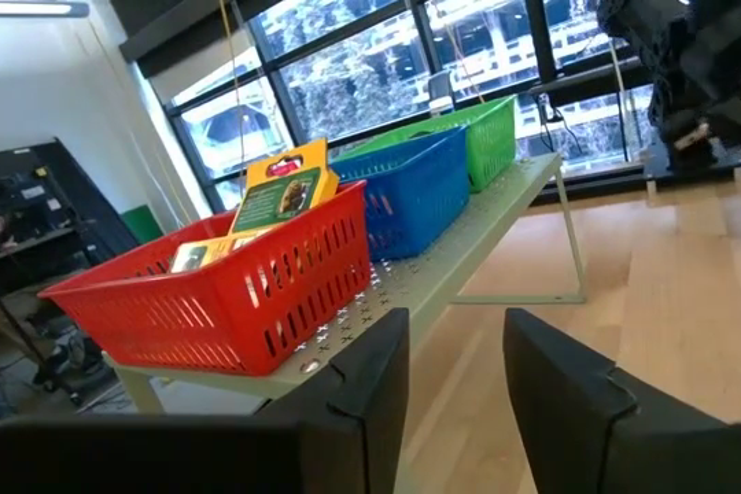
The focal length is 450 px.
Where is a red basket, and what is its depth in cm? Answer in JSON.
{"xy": [222, 317], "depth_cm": 17.7}
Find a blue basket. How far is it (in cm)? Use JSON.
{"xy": [415, 173], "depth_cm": 26.0}
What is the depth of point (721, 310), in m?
0.37
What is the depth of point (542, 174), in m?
0.36
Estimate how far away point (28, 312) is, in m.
2.56
